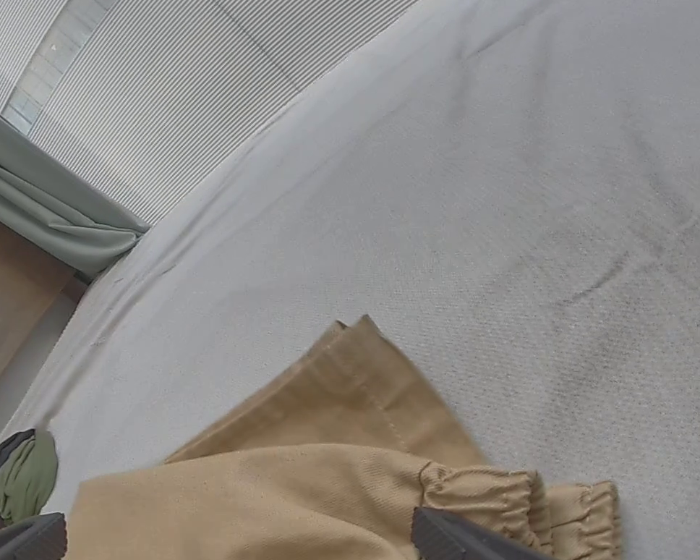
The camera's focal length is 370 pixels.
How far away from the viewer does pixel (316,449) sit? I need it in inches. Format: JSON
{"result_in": 4.4}
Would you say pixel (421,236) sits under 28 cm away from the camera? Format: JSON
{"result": true}
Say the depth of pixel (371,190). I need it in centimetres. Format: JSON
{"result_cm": 28.0}
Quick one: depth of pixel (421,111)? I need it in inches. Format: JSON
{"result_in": 13.0}
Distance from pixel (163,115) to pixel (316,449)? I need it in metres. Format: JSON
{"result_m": 1.230}
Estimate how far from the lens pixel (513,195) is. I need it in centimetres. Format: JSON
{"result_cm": 18.3}
